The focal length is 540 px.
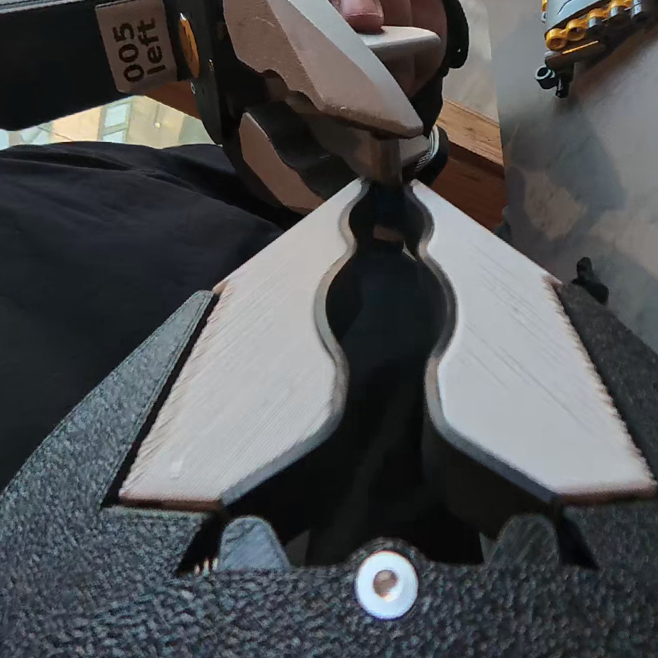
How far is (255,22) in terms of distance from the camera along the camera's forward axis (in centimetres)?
15.6

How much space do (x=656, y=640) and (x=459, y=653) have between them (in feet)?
0.058

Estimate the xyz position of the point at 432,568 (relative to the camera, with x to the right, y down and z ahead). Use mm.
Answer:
(11, 23, 58)

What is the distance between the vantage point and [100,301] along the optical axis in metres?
0.307

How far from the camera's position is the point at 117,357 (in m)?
0.289

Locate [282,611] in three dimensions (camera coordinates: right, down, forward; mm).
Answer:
(-4, 25, 56)

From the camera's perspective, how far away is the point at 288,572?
58 mm

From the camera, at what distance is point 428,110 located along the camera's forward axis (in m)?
0.266

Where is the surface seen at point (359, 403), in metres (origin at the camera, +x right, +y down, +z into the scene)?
(0.015, 0.030, 0.250)

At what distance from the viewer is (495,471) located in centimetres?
6.8

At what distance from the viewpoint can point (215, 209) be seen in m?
0.382

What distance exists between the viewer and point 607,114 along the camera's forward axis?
0.552 ft

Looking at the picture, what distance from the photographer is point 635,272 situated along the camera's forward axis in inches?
5.40
